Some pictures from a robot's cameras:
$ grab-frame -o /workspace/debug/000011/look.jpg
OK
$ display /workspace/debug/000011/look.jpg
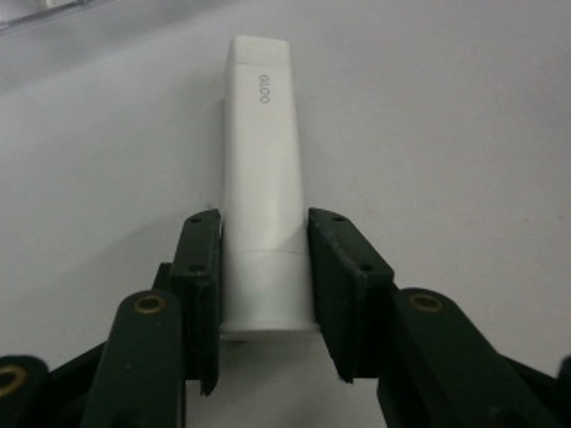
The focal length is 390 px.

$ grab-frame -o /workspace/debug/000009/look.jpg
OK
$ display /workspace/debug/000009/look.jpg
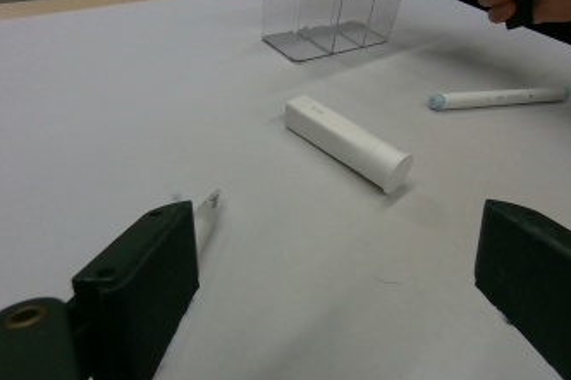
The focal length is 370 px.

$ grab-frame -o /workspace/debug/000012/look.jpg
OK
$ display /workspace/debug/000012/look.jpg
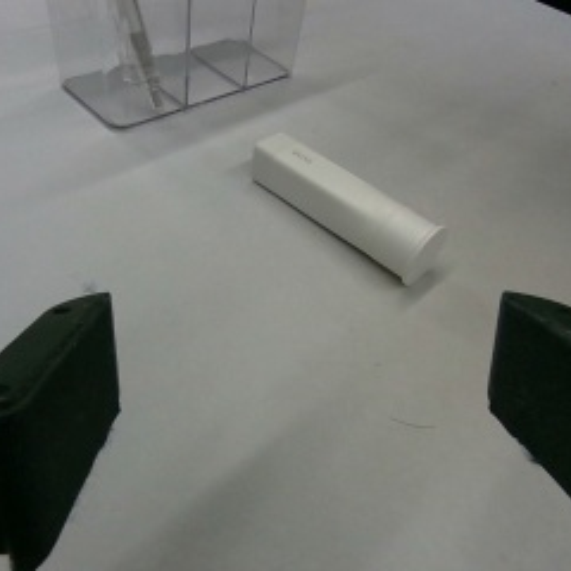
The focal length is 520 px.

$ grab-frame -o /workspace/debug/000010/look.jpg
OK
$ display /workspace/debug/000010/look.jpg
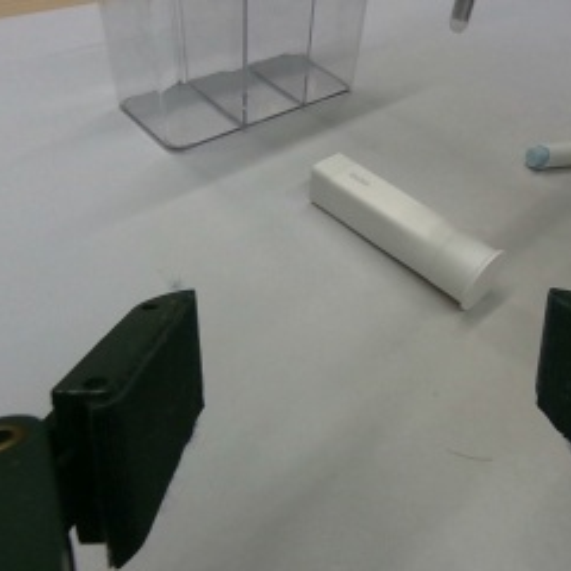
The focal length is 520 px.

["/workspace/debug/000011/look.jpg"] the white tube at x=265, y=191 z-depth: 88 mm
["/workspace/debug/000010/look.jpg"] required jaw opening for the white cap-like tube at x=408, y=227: 24 mm
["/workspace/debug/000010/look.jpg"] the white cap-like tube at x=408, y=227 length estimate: 91 mm
